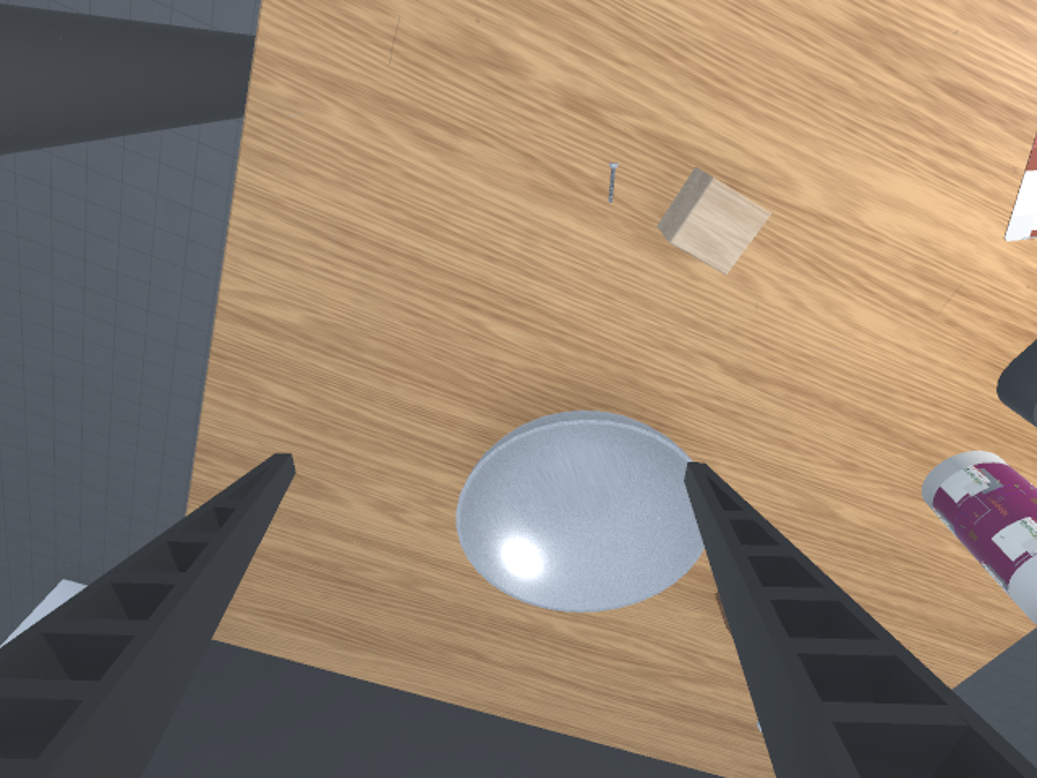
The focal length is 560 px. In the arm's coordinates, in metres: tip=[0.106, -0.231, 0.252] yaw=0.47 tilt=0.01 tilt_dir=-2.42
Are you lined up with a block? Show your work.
Block: at (712, 221)
Going straight down, the gripper lands at: (518, 235)
Gap right in the picture ≈ 0.111 m
Gap up in the picture ≈ 0.021 m
Picture right, in the arm's axes = (cos(yaw), sin(yaw)) = (cos(0.47), sin(0.47)) = (0.892, 0.453)
Picture up, in the arm's axes = (-sin(yaw), cos(yaw)) = (-0.453, 0.892)
Move = gap right × picture right + gap up × picture up = 0.111 × (0.892, 0.453) + 0.021 × (-0.453, 0.892) = (0.089, 0.069) m
Goal = tip + move = (0.106, -0.231) + (0.089, 0.069) = (0.195, -0.162) m
Length of the move = √(0.089² + 0.069²) = 0.113 m
Lined up (within 0.02 m)? 0.113 ≥ 0.02, so no
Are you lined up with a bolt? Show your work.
Bolt: at (611, 183)
Going straight down, the gripper lands at: (518, 235)
Gap right in the picture ≈ 0.057 m
Gap up in the picture ≈ 0.034 m
Picture right, in the arm's axes = (cos(yaw), sin(yaw)) = (cos(0.47), sin(0.47)) = (0.892, 0.453)
Picture up, in the arm's axes = (-sin(yaw), cos(yaw)) = (-0.453, 0.892)
Move = gap right × picture right + gap up × picture up = 0.057 × (0.892, 0.453) + 0.034 × (-0.453, 0.892) = (0.035, 0.056) m
Goal = tip + move = (0.106, -0.231) + (0.035, 0.056) = (0.141, -0.175) m
Length of the move = √(0.035² + 0.056²) = 0.066 m
Lined up (within 0.02 m)? 0.066 ≥ 0.02, so no
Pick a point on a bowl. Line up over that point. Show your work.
Bowl: at (580, 512)
Going straight down, the gripper lands at: (518, 235)
Gap right in the picture ≈ 0.056 m
Gap up in the picture ≈ -0.232 m
Picture right, in the arm's axes = (cos(yaw), sin(yaw)) = (cos(0.47), sin(0.47)) = (0.892, 0.453)
Picture up, in the arm's axes = (-sin(yaw), cos(yaw)) = (-0.453, 0.892)
Move = gap right × picture right + gap up × picture up = 0.056 × (0.892, 0.453) + (-0.232) × (-0.453, 0.892) = (0.155, -0.182) m
Goal = tip + move = (0.106, -0.231) + (0.155, -0.182) = (0.261, -0.413) m
Length of the move = √(0.155² + (-0.182)²) = 0.239 m
Lined up already (within 0.02 m)? 0.239 ≥ 0.02, so no
